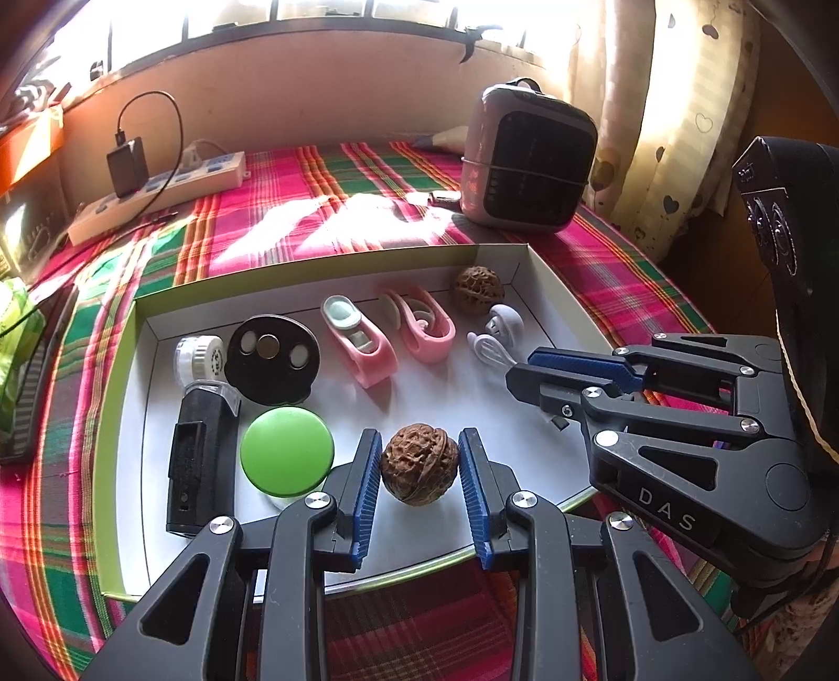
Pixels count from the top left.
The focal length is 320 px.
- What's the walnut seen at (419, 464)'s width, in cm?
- 2.7 centimetres wide.
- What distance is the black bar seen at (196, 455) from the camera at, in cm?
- I'd say 9.7 centimetres.
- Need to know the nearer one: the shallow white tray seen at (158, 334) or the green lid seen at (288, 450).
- The nearer one is the green lid.
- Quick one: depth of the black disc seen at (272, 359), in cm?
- Roughly 13.3 centimetres.
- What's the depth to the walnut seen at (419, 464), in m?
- Approximately 0.106 metres.
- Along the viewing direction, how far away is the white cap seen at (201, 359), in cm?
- Estimated at 11.9 centimetres.
